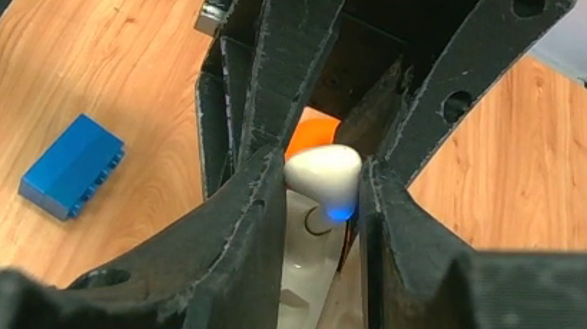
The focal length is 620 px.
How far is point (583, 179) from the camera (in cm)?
74.3
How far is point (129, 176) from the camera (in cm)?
48.1
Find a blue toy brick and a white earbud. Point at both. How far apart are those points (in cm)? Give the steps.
Blue toy brick: at (70, 168), depth ≈ 43.3 cm
White earbud: at (324, 173), depth ≈ 13.3 cm
Gap across the image ≈ 19.4 cm
Depth gap = 43.3 − 13.3 = 30.0 cm
Distance = √(gap across the image² + depth gap²) = √(19.4² + 30.0²) = 35.7 cm
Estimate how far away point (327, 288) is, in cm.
14.4
